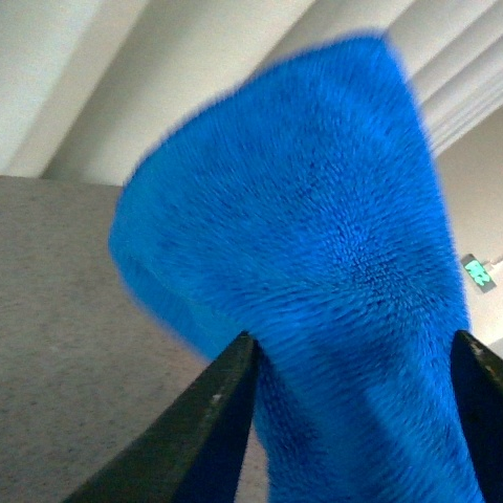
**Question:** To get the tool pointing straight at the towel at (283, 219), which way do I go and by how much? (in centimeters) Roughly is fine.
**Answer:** 2 cm left, then 2 cm up.

